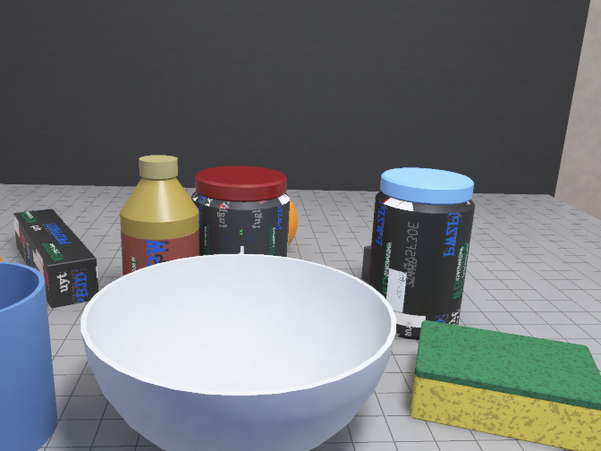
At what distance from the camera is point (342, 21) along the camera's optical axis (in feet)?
2.941

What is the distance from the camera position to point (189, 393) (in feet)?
0.852

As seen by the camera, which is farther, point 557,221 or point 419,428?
point 557,221

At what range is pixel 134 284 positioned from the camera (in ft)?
1.271

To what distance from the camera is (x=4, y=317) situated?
0.296m

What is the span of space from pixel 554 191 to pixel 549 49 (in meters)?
0.242

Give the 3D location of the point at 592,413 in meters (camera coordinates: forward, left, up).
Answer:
(0.347, -0.174, -0.112)

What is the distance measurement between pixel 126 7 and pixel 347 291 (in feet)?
2.166

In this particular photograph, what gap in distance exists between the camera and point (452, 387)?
0.365m

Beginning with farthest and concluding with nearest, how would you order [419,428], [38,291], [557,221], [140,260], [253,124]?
[253,124] → [557,221] → [140,260] → [419,428] → [38,291]

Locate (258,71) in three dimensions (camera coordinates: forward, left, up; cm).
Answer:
(90.6, 6.7, 24.4)

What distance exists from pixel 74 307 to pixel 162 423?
273 millimetres

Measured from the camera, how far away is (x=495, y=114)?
96.6cm

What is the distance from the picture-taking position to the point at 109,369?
278 millimetres

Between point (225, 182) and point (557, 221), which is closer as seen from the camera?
point (225, 182)

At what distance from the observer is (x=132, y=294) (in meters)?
0.387

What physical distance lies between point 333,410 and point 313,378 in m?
0.115
